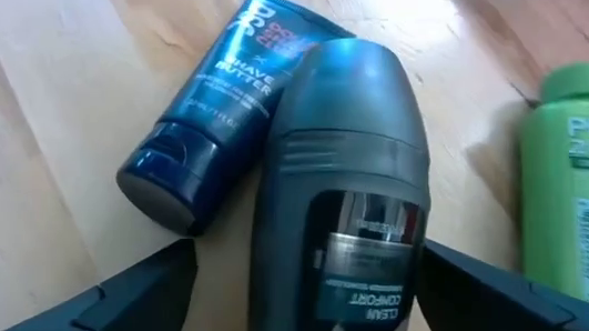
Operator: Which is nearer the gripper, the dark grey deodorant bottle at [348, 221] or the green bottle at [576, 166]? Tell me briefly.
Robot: The closer one is the dark grey deodorant bottle.
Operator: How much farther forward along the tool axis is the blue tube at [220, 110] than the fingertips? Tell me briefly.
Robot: About 0.6 centimetres.
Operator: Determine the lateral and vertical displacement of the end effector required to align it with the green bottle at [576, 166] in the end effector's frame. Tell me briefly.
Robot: Shift 8.4 centimetres right and 2.6 centimetres up.
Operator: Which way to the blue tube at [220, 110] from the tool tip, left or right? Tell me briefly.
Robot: Easy: left.
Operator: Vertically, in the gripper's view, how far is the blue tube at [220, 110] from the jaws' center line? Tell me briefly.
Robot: Just 4.4 centimetres up.
